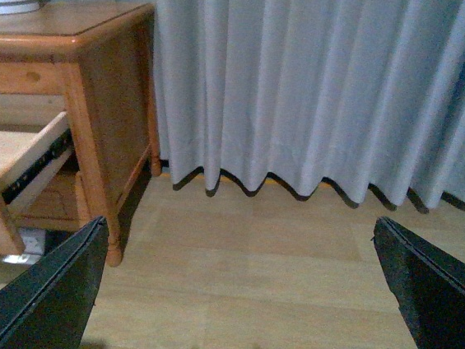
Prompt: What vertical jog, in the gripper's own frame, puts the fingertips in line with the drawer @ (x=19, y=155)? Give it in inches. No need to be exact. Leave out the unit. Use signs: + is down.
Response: 6

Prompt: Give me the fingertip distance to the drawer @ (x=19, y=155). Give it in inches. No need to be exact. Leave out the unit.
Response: 17

